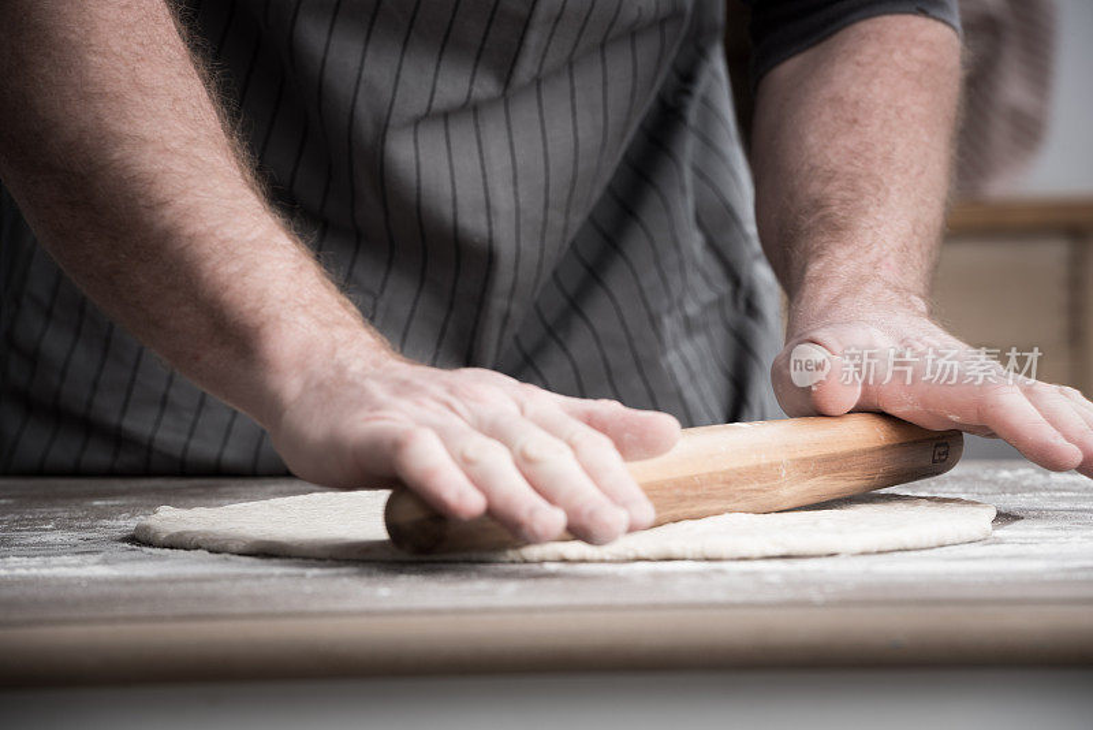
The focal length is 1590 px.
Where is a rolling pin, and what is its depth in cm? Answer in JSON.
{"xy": [728, 475], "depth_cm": 65.4}
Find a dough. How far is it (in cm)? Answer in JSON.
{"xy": [682, 539], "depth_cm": 61.0}
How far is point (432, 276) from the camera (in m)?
0.973
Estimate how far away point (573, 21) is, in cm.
95.0
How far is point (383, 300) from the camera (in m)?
0.971
